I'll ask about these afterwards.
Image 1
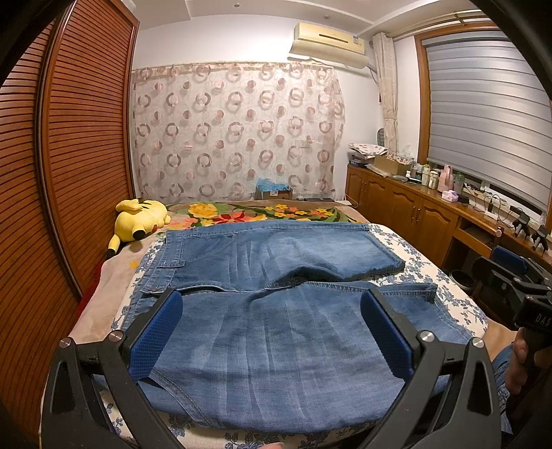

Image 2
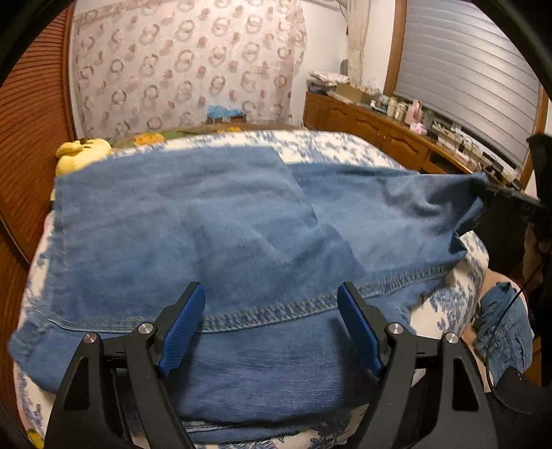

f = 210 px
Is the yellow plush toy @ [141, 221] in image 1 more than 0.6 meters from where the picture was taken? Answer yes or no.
Yes.

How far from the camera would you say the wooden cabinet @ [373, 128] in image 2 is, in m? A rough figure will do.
1.33 meters.

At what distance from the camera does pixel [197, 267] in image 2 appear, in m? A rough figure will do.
0.14 meters.

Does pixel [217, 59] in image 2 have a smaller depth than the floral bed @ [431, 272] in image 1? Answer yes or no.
No.

